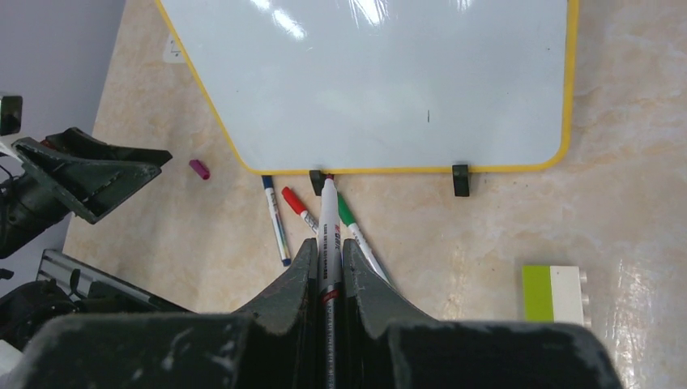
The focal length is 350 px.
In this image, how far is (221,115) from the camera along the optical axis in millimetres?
398

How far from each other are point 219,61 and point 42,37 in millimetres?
558

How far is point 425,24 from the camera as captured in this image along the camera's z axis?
25.1 centimetres

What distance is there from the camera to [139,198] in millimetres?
581

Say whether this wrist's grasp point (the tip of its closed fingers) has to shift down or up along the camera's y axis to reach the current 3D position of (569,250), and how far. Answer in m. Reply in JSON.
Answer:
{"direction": "down", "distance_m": 0.024}

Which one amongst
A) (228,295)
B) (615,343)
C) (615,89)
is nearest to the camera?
(615,343)

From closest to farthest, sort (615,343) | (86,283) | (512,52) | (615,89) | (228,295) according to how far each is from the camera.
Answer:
1. (512,52)
2. (615,343)
3. (615,89)
4. (228,295)
5. (86,283)

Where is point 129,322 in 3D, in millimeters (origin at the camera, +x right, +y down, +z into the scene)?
(-20, 12, 33)

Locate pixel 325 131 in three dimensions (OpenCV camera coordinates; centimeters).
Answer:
(-1.9, -6.5, 35.2)

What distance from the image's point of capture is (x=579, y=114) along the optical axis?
0.298 meters

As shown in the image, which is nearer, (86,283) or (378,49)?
(378,49)

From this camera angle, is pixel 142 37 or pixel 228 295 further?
pixel 142 37

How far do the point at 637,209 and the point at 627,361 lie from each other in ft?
0.377

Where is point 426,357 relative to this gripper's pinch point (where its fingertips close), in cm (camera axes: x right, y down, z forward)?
(1.1, -0.6, -11.8)

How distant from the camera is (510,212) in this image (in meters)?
0.312

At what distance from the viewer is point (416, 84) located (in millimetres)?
283

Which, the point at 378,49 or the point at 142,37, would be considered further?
the point at 142,37

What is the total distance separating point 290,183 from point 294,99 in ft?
0.399

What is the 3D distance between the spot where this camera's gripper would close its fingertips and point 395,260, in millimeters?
218

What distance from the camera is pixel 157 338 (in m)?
0.032

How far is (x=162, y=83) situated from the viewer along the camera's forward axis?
1.977 ft

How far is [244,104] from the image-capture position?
37.4 cm

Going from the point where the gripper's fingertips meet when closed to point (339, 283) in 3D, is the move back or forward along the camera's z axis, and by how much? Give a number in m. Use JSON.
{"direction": "back", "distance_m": 0.047}

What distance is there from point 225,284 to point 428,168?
0.305 meters

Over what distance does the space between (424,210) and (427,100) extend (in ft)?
0.368

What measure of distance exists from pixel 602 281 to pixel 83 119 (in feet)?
2.962

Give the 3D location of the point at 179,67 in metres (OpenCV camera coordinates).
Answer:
(-0.277, -0.218, 0.586)
